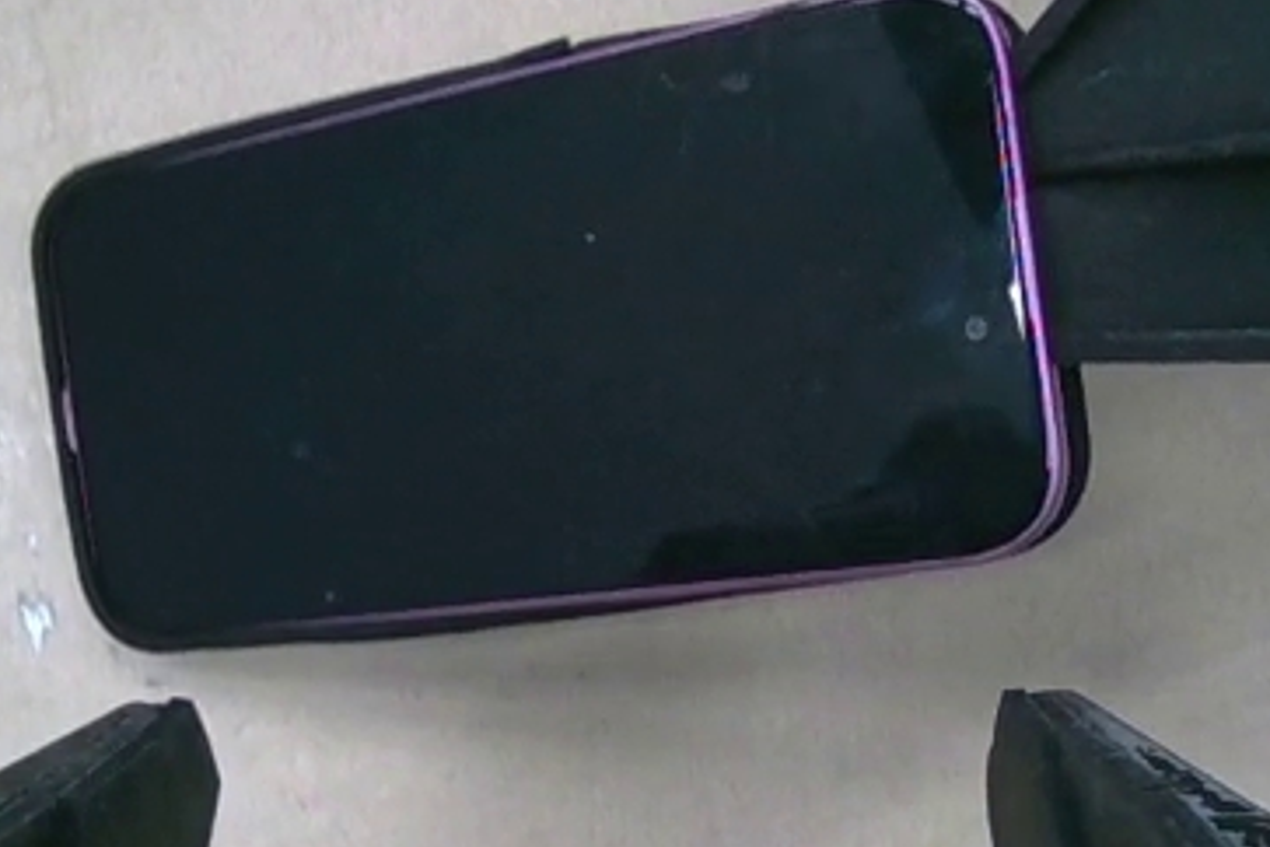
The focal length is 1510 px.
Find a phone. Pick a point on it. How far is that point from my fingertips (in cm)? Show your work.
Where the fingertips would meet: at (604, 731), depth ≈ 14.8 cm
Phone: at (544, 337), depth ≈ 18.8 cm
Ahead = object depth - fingertip depth = 18.8 - 14.8 = 4.0 cm
Right of the fingertips ≈ -1.0 cm
Down from the fingertips ≈ -4.2 cm
Total distance = √(ahead² + right² + down²) = √(4.0² + (-1.0)² + (-4.2)²) = 5.9 cm
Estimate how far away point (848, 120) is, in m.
0.178
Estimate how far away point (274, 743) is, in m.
0.235
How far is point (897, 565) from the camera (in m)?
0.177
